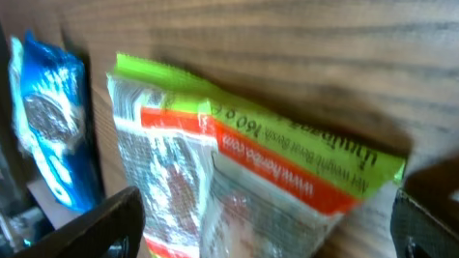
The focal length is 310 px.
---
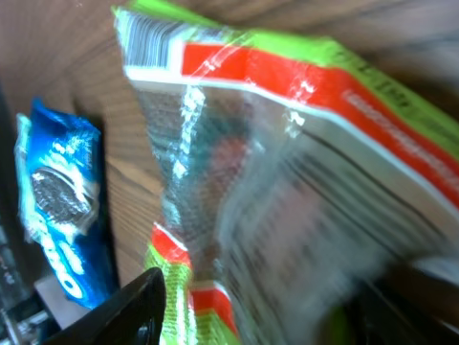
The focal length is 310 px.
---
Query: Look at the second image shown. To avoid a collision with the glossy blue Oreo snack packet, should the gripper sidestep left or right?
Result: right
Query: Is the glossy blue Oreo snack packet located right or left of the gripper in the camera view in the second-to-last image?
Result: left
